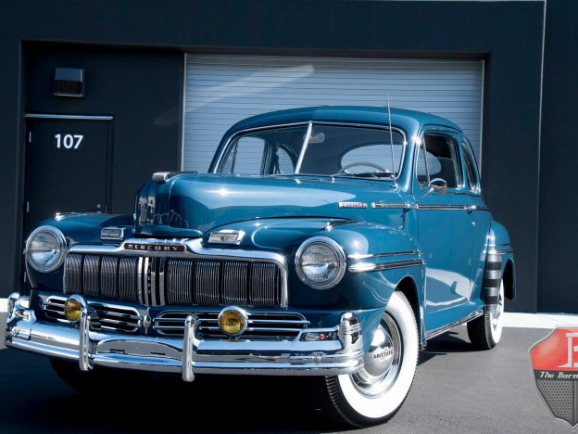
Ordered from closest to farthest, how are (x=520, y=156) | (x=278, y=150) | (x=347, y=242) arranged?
(x=347, y=242), (x=278, y=150), (x=520, y=156)

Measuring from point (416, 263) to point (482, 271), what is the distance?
1989 millimetres

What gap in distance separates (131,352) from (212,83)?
6.75 m

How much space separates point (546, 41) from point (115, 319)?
745 centimetres

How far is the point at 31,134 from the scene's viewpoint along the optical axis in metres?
9.80

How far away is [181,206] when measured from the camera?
12.8 feet

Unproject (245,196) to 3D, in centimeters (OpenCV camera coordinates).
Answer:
(-23, -11, 406)

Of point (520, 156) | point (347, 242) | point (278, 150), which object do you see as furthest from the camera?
point (520, 156)

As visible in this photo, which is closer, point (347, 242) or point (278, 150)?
point (347, 242)

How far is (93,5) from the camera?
9.60 m

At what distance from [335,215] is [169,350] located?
1210 millimetres

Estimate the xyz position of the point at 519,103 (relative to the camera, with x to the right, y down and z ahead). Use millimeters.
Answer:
(2775, -1368, 9307)

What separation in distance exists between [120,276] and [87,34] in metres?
6.47

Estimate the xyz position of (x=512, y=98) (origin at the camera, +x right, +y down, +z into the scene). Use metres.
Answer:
(2.70, -1.43, 9.32)

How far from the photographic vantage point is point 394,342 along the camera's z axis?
415 centimetres

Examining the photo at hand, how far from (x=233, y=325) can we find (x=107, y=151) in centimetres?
670

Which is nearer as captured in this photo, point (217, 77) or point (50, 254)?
point (50, 254)

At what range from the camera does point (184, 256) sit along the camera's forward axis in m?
3.75

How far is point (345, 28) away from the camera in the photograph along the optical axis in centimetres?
952

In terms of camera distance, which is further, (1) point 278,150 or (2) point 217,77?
(2) point 217,77

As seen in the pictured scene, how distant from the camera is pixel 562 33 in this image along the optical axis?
9.49 m

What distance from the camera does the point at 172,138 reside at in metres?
9.74

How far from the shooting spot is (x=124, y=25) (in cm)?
959
